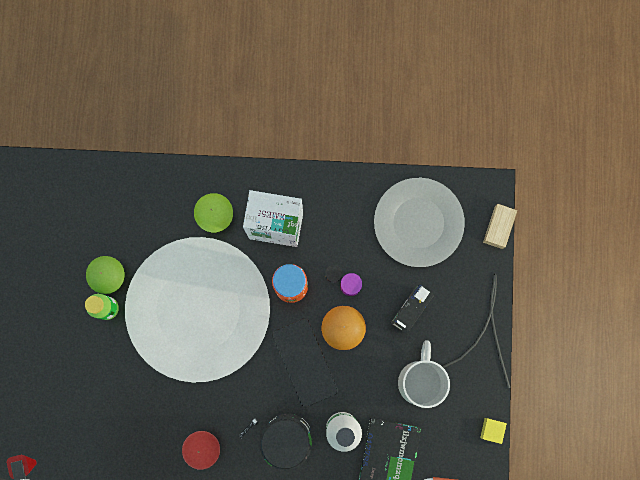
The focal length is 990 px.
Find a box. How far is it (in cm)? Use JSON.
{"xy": [273, 218], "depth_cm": 169.8}
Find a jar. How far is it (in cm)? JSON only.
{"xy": [290, 283], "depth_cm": 171.6}
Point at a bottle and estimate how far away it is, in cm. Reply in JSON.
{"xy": [101, 306], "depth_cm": 172.8}
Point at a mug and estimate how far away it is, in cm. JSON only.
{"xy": [424, 381], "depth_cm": 181.7}
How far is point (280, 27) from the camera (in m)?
2.611
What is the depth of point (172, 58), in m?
2.600
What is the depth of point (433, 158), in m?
2.565
